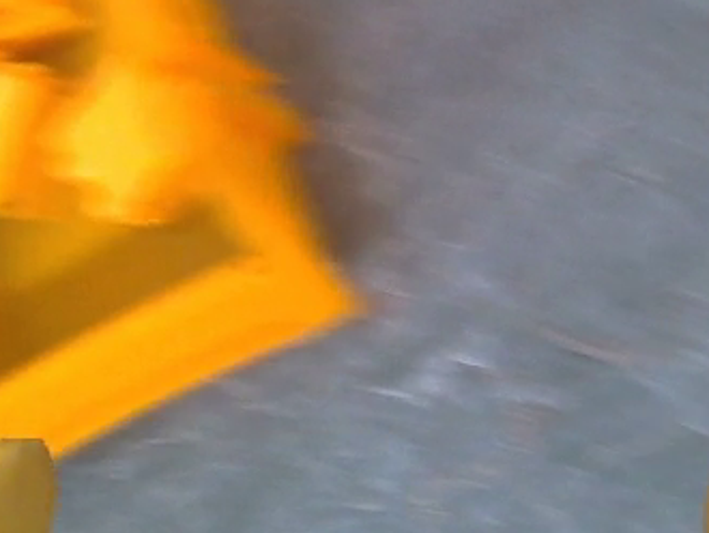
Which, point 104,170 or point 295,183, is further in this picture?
point 295,183

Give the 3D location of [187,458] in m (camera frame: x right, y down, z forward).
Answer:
(-0.048, 0.055, 0.251)

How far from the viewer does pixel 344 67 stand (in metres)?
0.24

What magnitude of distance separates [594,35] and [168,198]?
0.403ft

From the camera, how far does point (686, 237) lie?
0.21 metres

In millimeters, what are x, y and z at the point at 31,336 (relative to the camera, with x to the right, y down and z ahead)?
(-98, 21, 263)

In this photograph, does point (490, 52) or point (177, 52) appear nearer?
point (177, 52)

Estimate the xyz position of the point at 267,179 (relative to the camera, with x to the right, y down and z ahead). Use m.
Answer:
(-0.021, -0.021, 0.204)

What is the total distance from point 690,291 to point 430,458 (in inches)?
3.16

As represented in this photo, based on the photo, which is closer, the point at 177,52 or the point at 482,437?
the point at 177,52

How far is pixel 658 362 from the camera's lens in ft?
0.69

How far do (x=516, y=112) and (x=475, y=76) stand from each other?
1.5cm

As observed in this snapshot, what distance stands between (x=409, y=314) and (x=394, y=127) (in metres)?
0.05

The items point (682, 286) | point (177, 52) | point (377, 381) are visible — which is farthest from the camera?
point (377, 381)

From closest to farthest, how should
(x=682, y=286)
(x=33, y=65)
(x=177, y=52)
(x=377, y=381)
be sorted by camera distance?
(x=177, y=52) < (x=682, y=286) < (x=377, y=381) < (x=33, y=65)

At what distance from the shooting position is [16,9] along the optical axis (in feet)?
0.80

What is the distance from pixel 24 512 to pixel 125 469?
6.84 inches

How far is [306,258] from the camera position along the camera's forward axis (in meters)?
0.20

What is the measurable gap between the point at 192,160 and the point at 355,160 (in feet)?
0.23

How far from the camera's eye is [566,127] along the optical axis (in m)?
0.22

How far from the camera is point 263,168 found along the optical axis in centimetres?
20.5

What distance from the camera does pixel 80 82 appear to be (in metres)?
0.25

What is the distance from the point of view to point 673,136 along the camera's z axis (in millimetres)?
210
